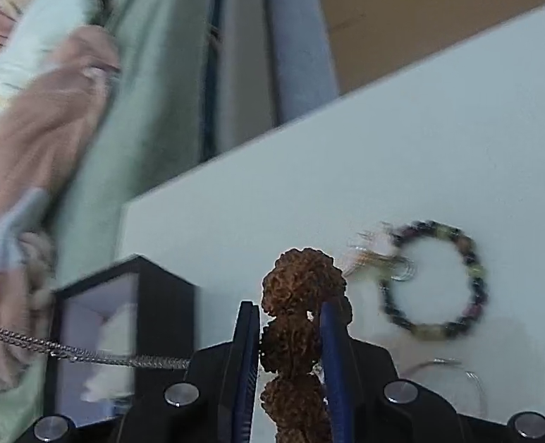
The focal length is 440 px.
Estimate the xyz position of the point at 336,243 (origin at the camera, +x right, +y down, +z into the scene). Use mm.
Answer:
(39, 13, 266)

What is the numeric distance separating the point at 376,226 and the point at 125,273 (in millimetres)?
171

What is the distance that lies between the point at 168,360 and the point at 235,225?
114mm

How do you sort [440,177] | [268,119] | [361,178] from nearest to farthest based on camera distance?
[440,177] < [361,178] < [268,119]

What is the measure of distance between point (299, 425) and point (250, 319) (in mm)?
36

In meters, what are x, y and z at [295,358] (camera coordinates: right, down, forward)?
(0.007, 0.040, 0.121)

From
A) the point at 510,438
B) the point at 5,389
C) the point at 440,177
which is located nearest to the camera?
the point at 510,438

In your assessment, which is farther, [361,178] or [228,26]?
[228,26]

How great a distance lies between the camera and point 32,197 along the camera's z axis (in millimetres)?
474

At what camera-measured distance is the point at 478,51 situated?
262 millimetres

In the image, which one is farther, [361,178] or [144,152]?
[144,152]

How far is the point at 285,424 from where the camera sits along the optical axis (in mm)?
118

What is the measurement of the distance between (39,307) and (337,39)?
0.990 metres

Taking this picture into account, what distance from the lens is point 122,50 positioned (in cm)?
66.4

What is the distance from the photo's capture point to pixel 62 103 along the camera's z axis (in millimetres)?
574

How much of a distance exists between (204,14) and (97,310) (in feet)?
2.161

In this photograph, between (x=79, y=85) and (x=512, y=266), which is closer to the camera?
(x=512, y=266)

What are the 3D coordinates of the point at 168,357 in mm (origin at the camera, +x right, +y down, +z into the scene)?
(-66, 86, 261)

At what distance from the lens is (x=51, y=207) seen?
1.735 ft

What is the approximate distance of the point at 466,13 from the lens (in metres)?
0.871

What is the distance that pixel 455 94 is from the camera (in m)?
0.260

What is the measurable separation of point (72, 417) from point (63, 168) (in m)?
0.355

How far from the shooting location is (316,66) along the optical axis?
108.5 centimetres
